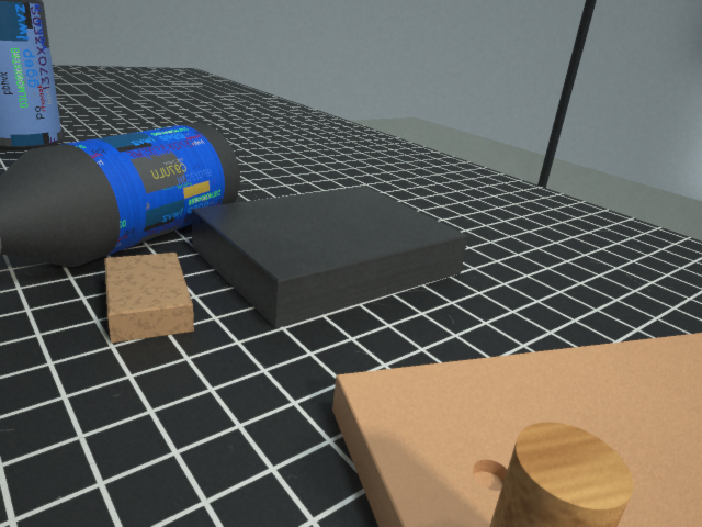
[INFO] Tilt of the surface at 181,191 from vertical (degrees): 7
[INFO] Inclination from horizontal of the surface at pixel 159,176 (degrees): 62
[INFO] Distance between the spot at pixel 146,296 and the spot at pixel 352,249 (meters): 0.102
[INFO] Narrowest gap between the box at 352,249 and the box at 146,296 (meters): 0.020
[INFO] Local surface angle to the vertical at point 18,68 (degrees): 0
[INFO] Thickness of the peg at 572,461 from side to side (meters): 0.022
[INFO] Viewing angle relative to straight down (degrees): 65
